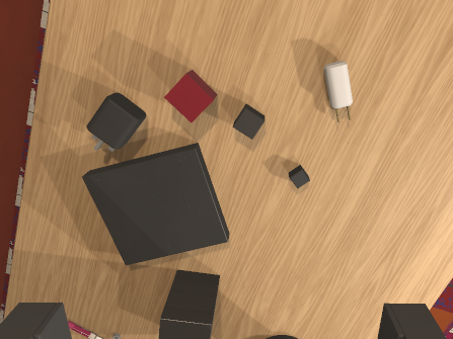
The block at pixel (191,95) sits on which side of the fingers, left or right? Reply in plain English.
The block at pixel (191,95)? left.
in gripper frame, up/down to the plug at pixel (338,86)? Reply in plain English.
Moving 3.9 cm up aligns it.
how far till the fingertips are even with the cube at pixel (299,176)
Reply in plain English.
Around 30.3 cm to go.
How far does the hand have to reach forward to get level with the block at pixel (249,121)? Reply in plain English.
Approx. 29.6 cm.
Estimate the straight-line distance from the gripper tips to the plug at pixel (116,121). Reply in plain English.
Close to 31.8 cm.
Is the block at pixel (187,319) less than 80 cm away from the gripper tips or not?
Yes.
